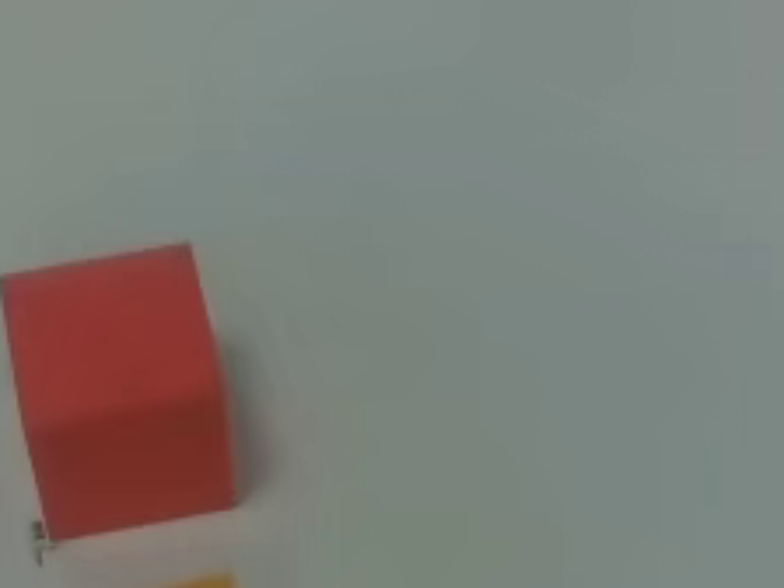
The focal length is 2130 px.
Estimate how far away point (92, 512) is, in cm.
44.3
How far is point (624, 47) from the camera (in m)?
0.547
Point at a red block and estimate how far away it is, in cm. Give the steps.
Position in the image: (110, 348)
Endpoints: (96, 261), (146, 523)
Span in the image = √((146 - 96)² + (523 - 261)²) = 267 px
True span ≈ 5.6 cm
Depth = focal length · true span / span in the image = 2130 · 5.6 / 267 = 44.7 cm
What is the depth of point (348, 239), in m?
0.507
